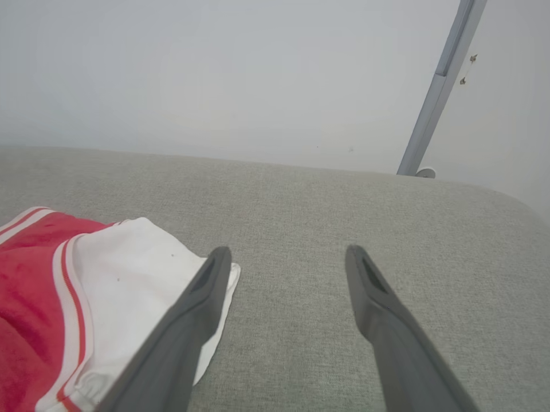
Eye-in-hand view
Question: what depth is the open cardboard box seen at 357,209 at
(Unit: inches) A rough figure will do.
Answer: No open cardboard box in view

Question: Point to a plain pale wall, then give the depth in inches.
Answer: 144,68, 18in

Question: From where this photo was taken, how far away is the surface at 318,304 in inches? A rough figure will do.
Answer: 9

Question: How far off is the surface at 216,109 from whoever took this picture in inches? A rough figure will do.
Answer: 20

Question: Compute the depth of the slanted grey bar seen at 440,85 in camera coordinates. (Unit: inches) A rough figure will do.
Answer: 20

